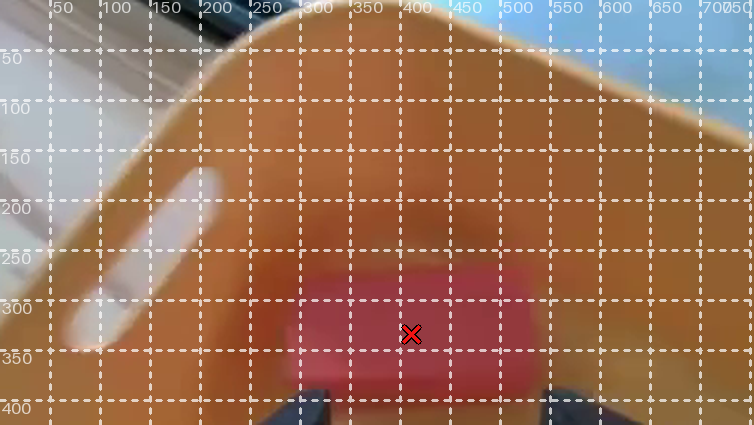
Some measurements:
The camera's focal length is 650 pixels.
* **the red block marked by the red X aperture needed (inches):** 1.3
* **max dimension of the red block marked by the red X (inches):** 2.3
